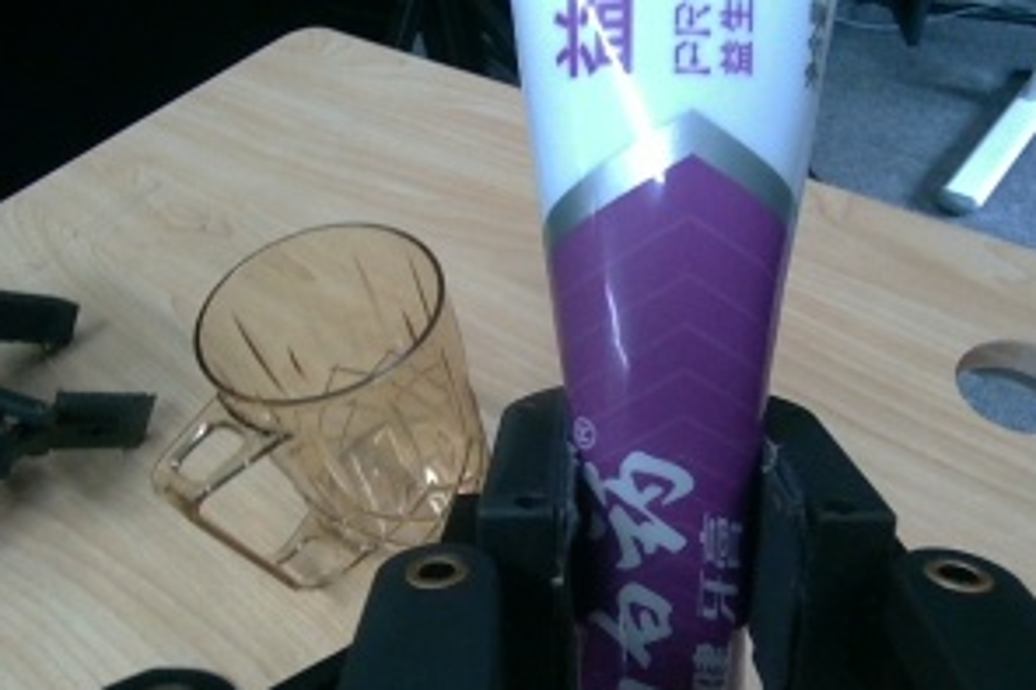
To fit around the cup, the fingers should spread 91 mm.
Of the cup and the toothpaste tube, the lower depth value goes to the toothpaste tube.
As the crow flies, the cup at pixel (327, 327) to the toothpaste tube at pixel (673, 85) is 235 mm.
